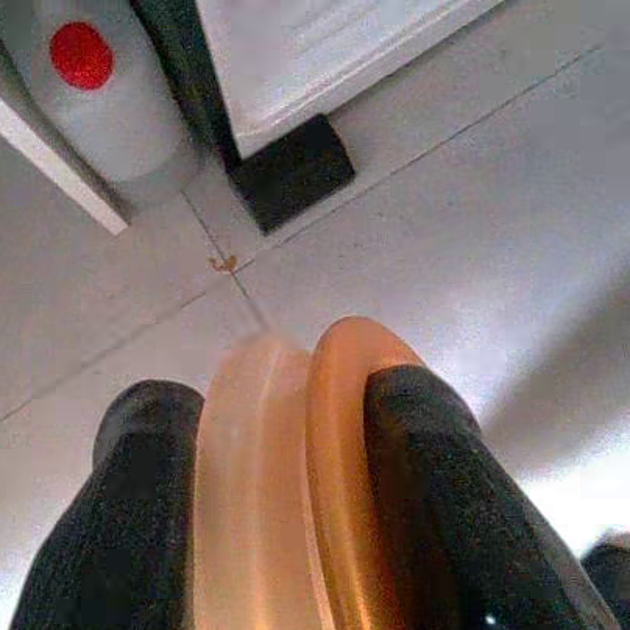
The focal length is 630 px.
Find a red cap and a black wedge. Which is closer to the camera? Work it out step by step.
Red cap: pixel (83, 61), depth ≈ 43.3 cm
Black wedge: pixel (290, 170), depth ≈ 61.9 cm
Compare the depths: 43.3 < 61.9
Answer: red cap
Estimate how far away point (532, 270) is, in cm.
63.7
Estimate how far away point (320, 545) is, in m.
0.071
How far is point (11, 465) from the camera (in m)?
0.638
